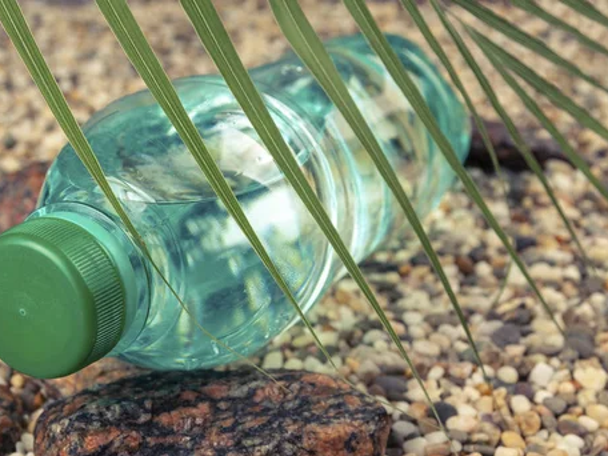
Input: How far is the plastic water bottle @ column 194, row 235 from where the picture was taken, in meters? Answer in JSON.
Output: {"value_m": 0.312}
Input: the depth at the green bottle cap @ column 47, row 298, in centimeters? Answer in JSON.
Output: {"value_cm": 28.3}
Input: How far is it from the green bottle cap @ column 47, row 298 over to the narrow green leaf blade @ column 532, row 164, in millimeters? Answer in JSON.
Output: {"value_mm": 98}
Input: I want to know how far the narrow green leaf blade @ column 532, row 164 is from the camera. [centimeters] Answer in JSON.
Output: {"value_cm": 28.5}
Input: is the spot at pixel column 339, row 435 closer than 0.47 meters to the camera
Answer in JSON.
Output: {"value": true}
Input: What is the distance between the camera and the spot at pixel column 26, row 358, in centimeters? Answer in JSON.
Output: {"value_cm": 29.3}
